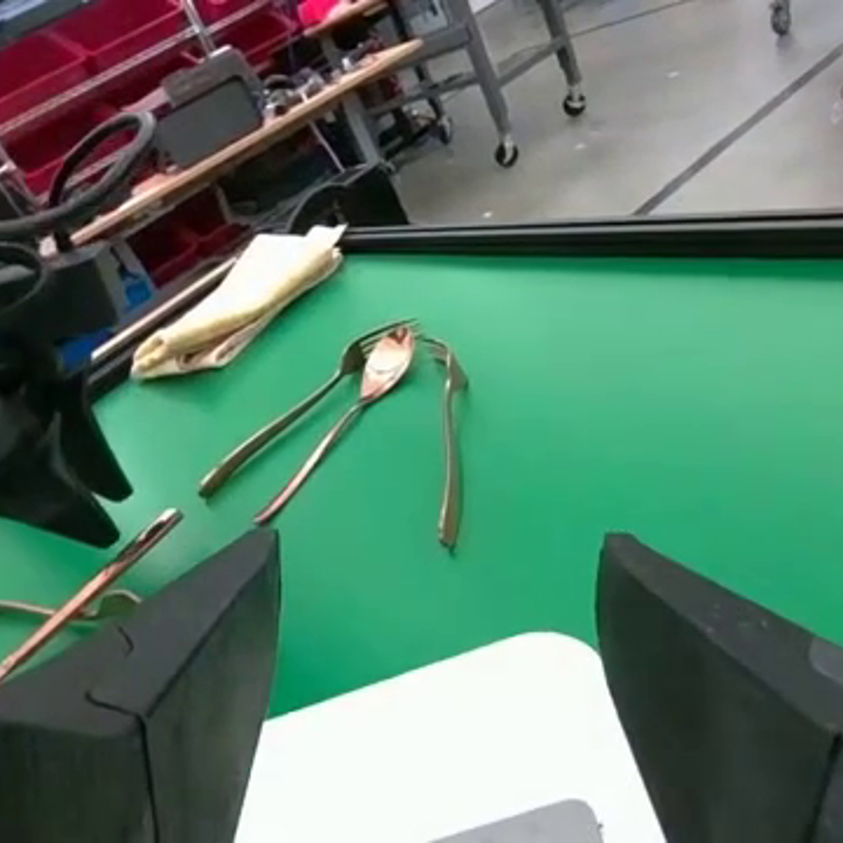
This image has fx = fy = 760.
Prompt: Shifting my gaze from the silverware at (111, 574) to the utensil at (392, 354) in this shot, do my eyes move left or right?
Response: right

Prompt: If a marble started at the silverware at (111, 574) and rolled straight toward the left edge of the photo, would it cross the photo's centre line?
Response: no

